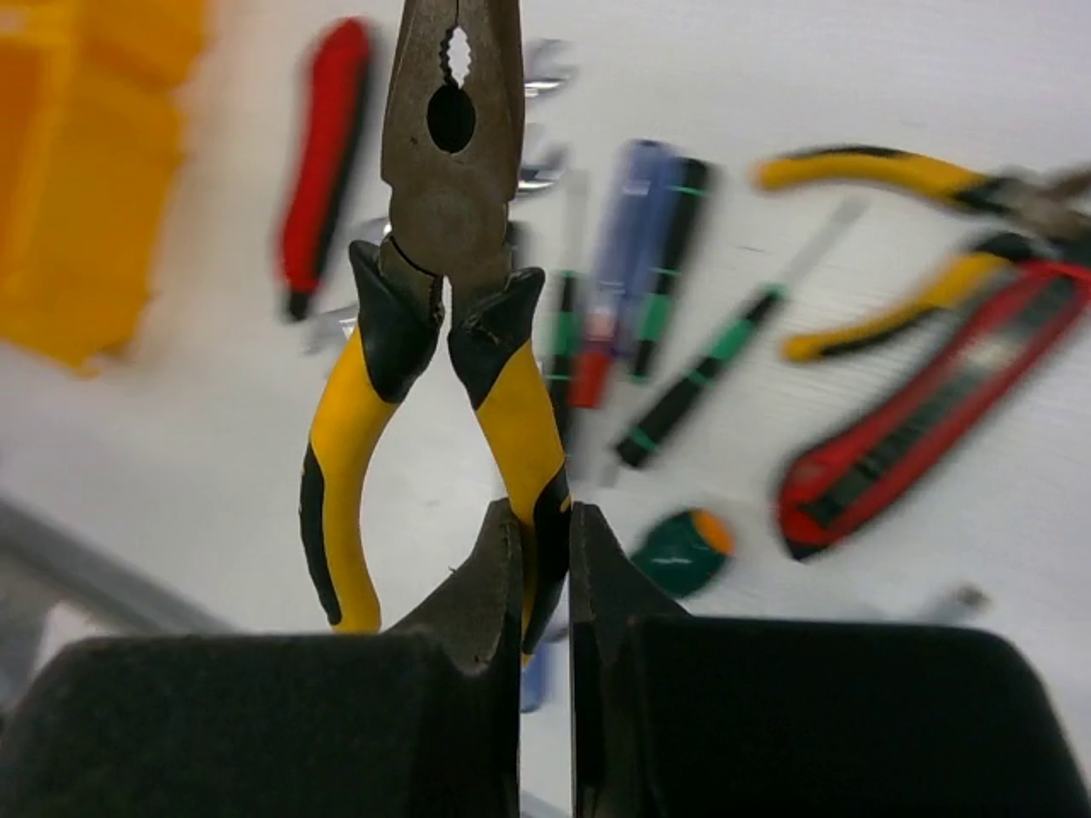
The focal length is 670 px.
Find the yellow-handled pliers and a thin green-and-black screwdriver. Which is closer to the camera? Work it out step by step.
Yellow-handled pliers: at (452, 137), depth ≈ 10.0 cm
Thin green-and-black screwdriver: at (645, 435), depth ≈ 28.7 cm
Compare the depths: 10.0 < 28.7
Closer to the camera: yellow-handled pliers
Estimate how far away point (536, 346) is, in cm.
32.0
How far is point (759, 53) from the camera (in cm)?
28.6
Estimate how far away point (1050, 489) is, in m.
0.244
